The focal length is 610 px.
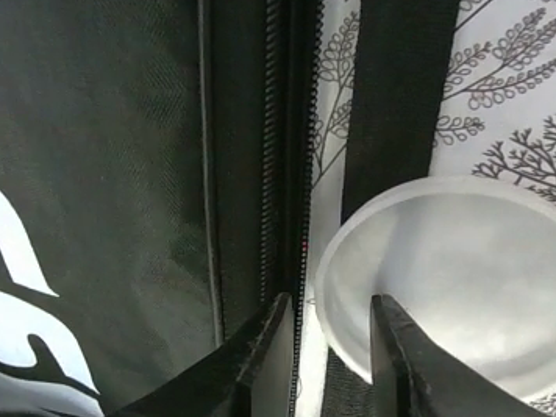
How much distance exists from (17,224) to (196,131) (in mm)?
62

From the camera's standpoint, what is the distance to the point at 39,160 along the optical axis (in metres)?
0.146

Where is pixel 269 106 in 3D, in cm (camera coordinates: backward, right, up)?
(-12.2, -0.1, 2.0)

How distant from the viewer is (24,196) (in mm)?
154

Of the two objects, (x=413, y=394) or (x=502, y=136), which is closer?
(x=413, y=394)

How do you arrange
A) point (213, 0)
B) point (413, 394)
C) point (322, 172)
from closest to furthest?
point (413, 394), point (213, 0), point (322, 172)

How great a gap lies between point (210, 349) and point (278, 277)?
33 mm

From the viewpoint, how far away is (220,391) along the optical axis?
0.087 metres

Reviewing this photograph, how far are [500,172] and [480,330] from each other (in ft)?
0.138

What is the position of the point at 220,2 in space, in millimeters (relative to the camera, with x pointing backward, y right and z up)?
(-112, -10, 37)

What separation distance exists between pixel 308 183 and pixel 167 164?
3.1 cm

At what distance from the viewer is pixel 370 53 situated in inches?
4.63

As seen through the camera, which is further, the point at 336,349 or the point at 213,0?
the point at 336,349

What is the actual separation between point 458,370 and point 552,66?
0.196ft

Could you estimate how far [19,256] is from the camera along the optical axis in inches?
6.60

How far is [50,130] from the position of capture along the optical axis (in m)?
0.140

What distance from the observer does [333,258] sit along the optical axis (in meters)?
0.140

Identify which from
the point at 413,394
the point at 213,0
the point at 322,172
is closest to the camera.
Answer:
the point at 413,394

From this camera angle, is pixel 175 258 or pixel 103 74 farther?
pixel 175 258

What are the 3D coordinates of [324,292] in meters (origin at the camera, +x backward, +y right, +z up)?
(-0.144, 0.011, -0.020)

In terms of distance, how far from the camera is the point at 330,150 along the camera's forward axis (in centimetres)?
13.0

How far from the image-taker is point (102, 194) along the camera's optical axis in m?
0.145

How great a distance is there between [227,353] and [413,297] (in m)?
0.056
